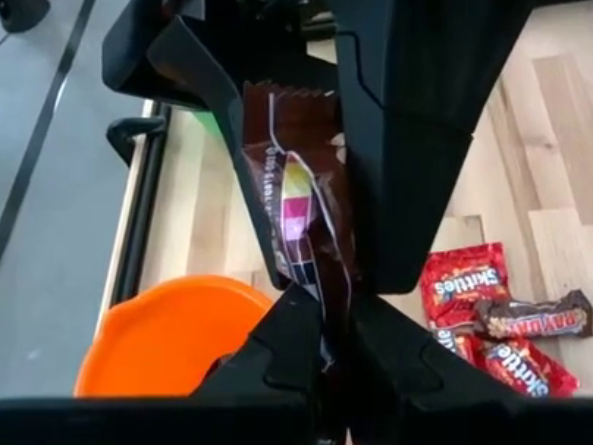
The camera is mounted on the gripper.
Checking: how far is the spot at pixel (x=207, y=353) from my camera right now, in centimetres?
Roughly 41.1 centimetres from the viewpoint.
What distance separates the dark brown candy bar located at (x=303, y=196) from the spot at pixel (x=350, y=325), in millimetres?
I get 26 millimetres.
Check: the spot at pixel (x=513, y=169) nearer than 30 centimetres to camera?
No
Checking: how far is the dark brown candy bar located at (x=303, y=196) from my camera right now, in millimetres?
The camera is 94 millimetres from the dark brown candy bar located at (x=303, y=196).
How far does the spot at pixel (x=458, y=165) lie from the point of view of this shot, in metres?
Looks like 0.100 metres.
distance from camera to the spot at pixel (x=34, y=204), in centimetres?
That's 174.2 centimetres.
